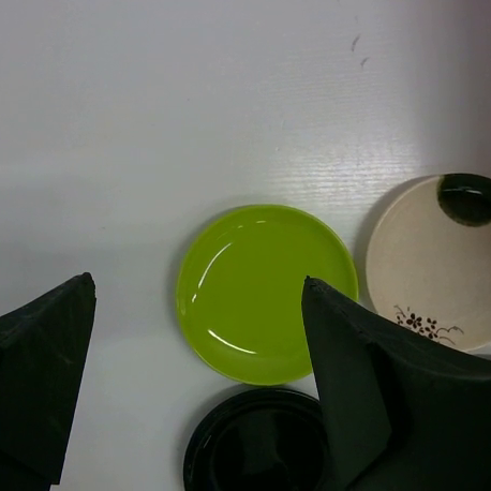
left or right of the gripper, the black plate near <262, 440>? Right, no doubt.
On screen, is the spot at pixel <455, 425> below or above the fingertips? The spot at pixel <455, 425> appears below the fingertips in the frame.
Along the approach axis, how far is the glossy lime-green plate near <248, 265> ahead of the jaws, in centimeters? Approx. 12.6 centimeters.
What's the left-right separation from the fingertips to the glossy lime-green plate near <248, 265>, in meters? Maybe 0.032 meters right.
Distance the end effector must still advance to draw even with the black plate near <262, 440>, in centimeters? The black plate near <262, 440>: 1.5 centimeters.
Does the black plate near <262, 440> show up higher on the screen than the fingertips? No.
